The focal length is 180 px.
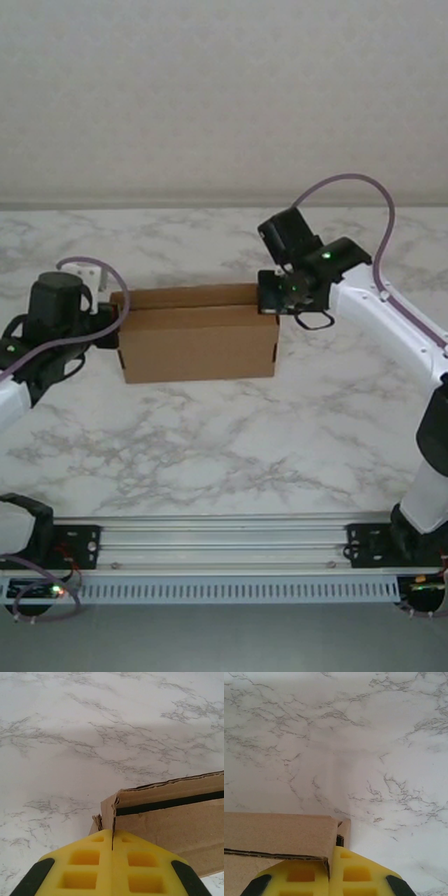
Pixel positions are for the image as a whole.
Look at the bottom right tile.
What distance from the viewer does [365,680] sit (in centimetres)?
26.4

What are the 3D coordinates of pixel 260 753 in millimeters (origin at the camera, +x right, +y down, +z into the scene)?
(-117, -47, 279)

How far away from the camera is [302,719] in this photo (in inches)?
10.76

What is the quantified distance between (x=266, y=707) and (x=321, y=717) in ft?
0.294

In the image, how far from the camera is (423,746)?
0.253 metres

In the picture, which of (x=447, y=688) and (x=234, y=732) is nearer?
(x=447, y=688)

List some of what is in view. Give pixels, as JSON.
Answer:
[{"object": "paper box", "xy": [249, 830]}]

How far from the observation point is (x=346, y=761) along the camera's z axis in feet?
0.868

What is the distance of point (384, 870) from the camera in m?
0.066

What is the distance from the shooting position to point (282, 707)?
0.277 meters

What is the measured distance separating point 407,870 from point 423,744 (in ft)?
0.570

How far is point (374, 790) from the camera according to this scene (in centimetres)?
25.9

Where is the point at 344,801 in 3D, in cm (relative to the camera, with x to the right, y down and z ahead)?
(1.2, 2.4, 26.3)

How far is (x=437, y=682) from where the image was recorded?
254 millimetres

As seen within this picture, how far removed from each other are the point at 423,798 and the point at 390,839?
73mm

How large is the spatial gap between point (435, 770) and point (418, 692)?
4.31 inches

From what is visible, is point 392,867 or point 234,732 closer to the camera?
point 392,867

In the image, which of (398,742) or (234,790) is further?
(234,790)
